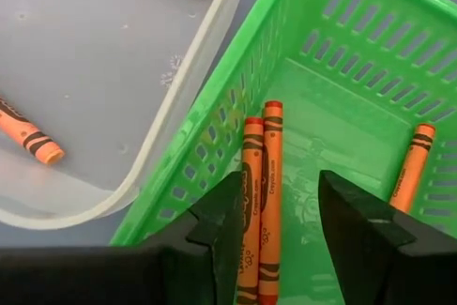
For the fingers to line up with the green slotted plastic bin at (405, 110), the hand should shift 6.2 centimeters to the right.
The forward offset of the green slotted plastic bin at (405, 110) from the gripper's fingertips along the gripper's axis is 4.8 centimeters.
